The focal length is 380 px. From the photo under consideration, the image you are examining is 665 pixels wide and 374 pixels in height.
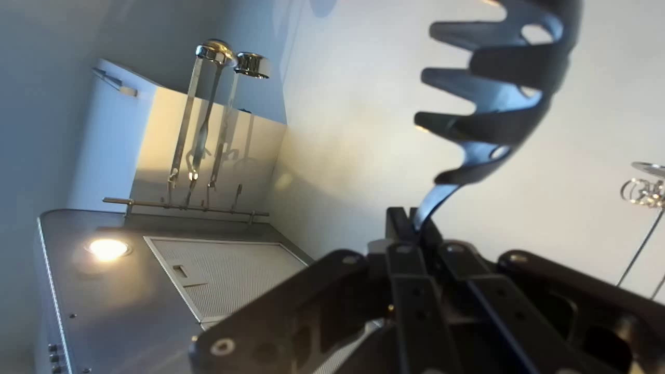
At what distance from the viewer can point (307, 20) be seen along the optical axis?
36.11 inches

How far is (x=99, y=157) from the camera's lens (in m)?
1.03

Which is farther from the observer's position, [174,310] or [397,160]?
[397,160]

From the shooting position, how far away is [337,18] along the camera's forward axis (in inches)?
33.28

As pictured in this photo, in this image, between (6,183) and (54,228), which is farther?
(6,183)

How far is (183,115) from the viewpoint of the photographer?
0.80 metres

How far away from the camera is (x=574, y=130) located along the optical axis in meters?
0.51

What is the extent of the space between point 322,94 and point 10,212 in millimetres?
1102

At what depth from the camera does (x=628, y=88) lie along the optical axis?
473 millimetres

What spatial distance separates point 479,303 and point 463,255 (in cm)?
3.1

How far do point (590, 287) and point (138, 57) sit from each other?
146.8cm

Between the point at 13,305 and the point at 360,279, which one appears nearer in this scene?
the point at 360,279

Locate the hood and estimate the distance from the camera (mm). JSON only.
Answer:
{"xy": [120, 291], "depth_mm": 517}

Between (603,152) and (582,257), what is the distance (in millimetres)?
138

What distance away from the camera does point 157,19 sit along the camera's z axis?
4.205 ft

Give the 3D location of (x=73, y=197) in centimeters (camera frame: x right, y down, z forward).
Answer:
(-83.6, 2.8, 121.5)

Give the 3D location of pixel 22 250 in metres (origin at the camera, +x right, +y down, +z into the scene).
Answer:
(-1.040, 0.204, 1.264)

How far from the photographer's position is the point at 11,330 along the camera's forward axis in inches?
51.74
